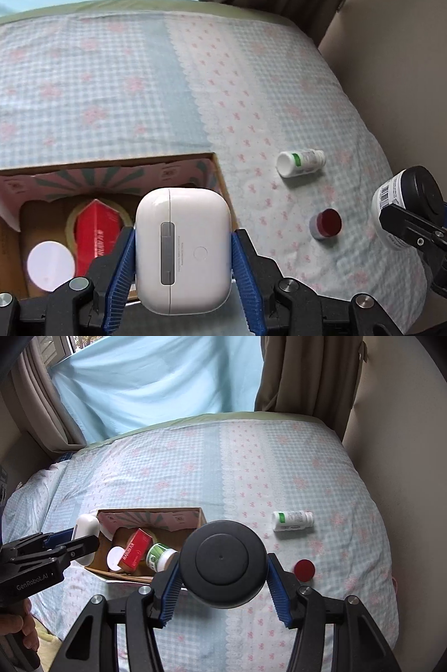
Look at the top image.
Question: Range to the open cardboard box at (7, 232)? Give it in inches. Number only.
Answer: 11.7

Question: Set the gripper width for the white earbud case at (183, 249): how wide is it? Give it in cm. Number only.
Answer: 4.1

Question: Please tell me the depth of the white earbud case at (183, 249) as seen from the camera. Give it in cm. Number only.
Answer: 10.5

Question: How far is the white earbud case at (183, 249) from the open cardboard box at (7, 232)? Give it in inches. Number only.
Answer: 12.4

